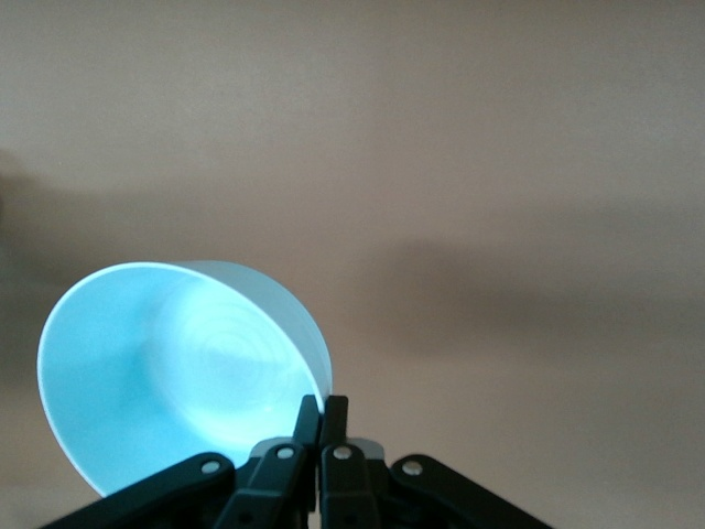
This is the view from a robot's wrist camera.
Q: Can you tell how far the light blue bowl at (x=177, y=376) is from the camera in inches? Roughly is fine.
A: 8
Q: Can you tell how far pixel (x=49, y=204) is from the camera in inches? Roughly is fine.
A: 19
Q: Can you tell how far pixel (x=162, y=174) is from the camera in inches? Roughly is fine.
A: 18
Q: Can you tell how far pixel (x=161, y=234) is from the camera in inches? Roughly is fine.
A: 19
